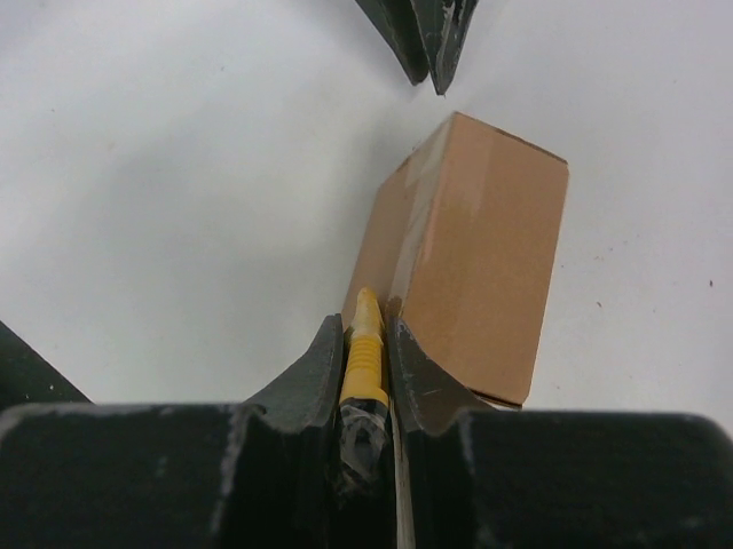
How far from the camera would you say pixel x=351, y=62 is (inches)? The camera is 11.4 inches from pixel x=351, y=62.
What's the camera's distance to pixel x=615, y=325 (inches)? I'd say 12.6 inches.
Depth reading at pixel x=93, y=394 (inches)? I'd estimate 8.8 inches.
the depth at pixel x=513, y=79 (inches)? 12.9 inches or so.
